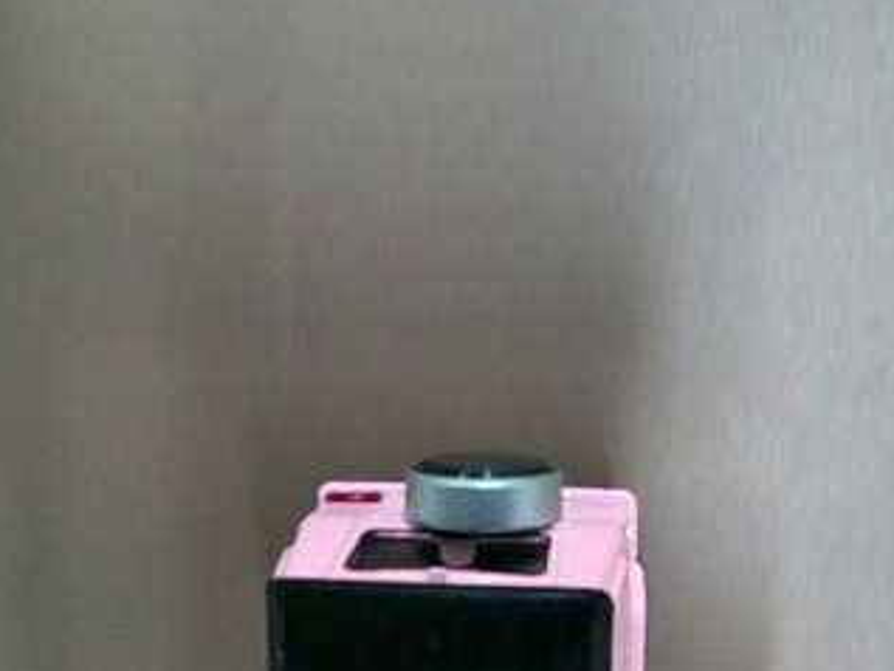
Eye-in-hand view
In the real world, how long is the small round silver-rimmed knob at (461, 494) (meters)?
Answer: 0.02 m
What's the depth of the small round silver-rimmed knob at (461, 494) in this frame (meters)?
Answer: 0.13 m
